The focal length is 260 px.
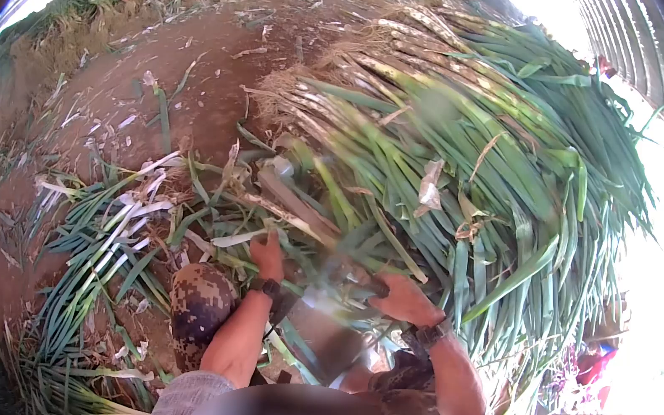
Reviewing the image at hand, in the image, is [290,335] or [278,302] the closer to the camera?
[278,302]

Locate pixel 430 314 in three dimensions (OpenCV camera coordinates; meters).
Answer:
(0.166, 0.177, 0.383)

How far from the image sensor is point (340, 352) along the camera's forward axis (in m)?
0.770

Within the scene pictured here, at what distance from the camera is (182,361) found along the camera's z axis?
32.0cm

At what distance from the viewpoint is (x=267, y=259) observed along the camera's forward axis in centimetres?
51.1

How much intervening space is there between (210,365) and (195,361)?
0.064 metres

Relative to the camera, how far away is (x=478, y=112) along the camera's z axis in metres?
0.415

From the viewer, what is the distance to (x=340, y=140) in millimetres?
604

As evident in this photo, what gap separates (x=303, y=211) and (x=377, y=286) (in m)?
0.259

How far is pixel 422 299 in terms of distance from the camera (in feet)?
1.329

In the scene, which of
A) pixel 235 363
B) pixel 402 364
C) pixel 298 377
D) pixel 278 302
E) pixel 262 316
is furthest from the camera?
pixel 298 377

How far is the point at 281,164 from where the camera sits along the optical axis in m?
0.651

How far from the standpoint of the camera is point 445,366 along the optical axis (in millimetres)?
325

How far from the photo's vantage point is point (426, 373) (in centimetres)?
38.3

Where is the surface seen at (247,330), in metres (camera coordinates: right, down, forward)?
(-0.136, 0.194, 0.364)

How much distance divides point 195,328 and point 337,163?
505 mm

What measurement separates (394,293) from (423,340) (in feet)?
0.329

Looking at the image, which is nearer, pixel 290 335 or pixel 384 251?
pixel 384 251

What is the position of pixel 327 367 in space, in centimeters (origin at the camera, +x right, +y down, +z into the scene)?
(-1.5, 53.0, 73.8)

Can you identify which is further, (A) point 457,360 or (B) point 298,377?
(B) point 298,377

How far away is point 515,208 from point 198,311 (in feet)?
1.786

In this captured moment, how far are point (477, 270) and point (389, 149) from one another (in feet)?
1.019

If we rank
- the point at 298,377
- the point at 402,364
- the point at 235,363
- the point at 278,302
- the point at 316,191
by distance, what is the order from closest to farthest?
the point at 235,363 → the point at 278,302 → the point at 402,364 → the point at 298,377 → the point at 316,191
